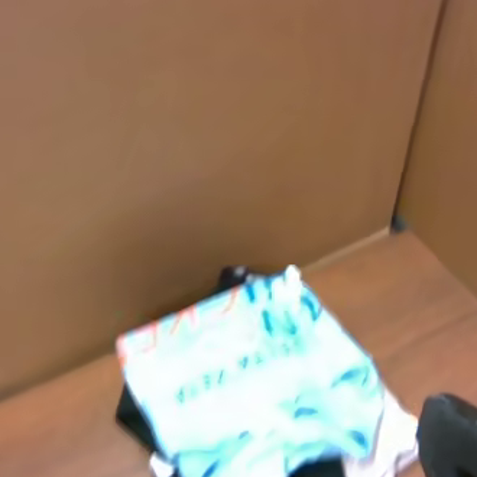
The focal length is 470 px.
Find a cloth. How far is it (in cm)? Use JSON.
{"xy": [252, 377], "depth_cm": 46.4}
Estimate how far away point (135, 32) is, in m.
0.386
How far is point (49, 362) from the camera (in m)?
0.664
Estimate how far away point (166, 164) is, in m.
0.499
